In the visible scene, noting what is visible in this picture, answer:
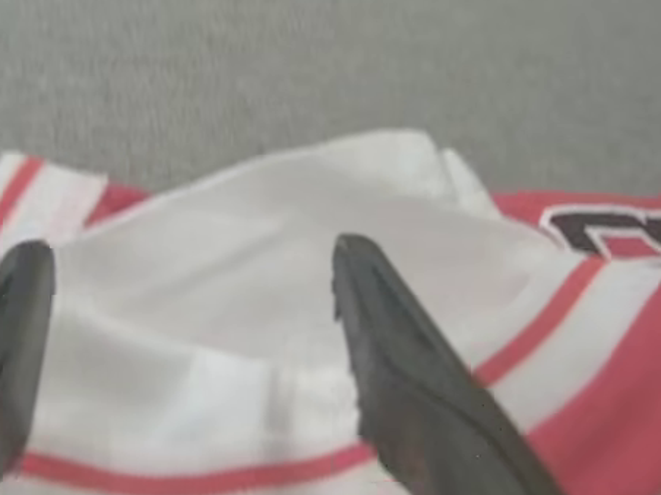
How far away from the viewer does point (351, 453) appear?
124 mm

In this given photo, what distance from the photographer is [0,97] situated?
17.5 centimetres

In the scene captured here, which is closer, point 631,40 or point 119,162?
point 119,162

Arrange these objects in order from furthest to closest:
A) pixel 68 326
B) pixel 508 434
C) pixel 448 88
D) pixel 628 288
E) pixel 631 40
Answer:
pixel 631 40 → pixel 448 88 → pixel 628 288 → pixel 68 326 → pixel 508 434

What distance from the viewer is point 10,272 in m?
0.09

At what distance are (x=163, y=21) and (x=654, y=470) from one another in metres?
0.17

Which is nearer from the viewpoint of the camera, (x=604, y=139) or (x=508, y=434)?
(x=508, y=434)

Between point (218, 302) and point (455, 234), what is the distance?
0.05 m

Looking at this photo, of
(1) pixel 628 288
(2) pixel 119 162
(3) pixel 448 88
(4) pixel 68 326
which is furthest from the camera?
(3) pixel 448 88

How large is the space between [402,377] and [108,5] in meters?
0.18

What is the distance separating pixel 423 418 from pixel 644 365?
7.1cm

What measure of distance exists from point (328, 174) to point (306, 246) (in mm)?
15

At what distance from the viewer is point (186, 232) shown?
0.440 ft

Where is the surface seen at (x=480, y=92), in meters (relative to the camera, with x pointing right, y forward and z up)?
(0.047, 0.238, 0.050)

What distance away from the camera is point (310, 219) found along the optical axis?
0.463 feet

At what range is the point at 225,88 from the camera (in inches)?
8.04

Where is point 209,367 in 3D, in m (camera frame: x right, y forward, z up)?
(-0.022, 0.128, -0.021)

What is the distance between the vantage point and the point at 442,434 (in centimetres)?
7.8

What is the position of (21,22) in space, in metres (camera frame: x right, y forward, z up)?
(-0.091, 0.197, 0.067)

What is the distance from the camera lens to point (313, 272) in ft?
0.46

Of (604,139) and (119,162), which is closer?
(119,162)

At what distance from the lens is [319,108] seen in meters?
0.21
